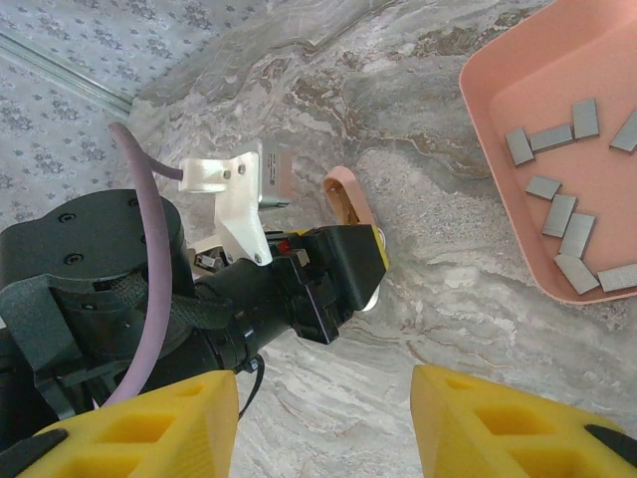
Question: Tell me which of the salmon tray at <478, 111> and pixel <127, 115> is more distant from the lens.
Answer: Pixel <127, 115>, it's more distant.

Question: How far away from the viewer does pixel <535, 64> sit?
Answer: The depth is 27.3 centimetres.

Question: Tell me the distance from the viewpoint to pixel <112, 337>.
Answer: Estimated at 15.6 centimetres.

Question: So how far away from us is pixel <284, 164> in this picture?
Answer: 23.2 centimetres or so.

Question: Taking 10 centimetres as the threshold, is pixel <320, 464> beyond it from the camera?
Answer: Yes.

